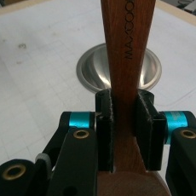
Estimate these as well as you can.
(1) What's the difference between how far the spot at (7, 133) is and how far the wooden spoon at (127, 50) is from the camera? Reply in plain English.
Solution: The spot at (7, 133) is 17.5 cm farther back.
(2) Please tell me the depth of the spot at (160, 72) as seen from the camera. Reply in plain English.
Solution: About 30.8 cm from the camera.
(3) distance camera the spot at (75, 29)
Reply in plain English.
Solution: Its depth is about 42.2 cm.
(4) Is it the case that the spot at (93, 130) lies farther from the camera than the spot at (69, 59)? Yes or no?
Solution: No
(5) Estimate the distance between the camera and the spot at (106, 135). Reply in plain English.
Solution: I'd estimate 7.4 cm.
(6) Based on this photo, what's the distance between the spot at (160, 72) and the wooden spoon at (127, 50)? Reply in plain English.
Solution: Just about 24.6 cm.
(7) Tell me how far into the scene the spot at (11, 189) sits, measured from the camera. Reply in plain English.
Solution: Estimated at 4.7 cm.
